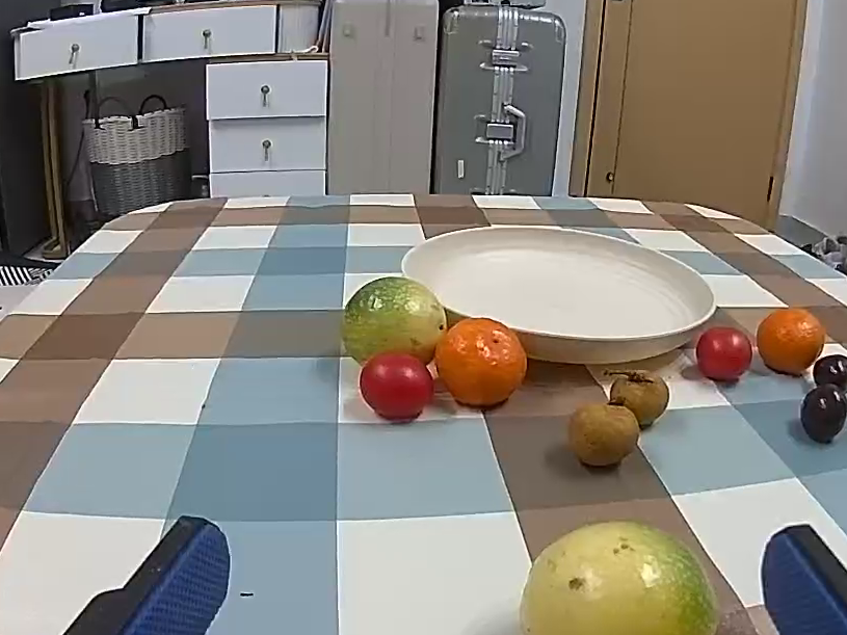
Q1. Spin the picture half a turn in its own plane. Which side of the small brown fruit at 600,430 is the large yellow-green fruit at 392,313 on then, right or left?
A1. right

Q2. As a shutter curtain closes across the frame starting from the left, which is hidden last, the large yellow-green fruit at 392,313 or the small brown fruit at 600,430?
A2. the small brown fruit

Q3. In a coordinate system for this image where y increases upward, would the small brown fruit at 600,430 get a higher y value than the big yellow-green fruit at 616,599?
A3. yes

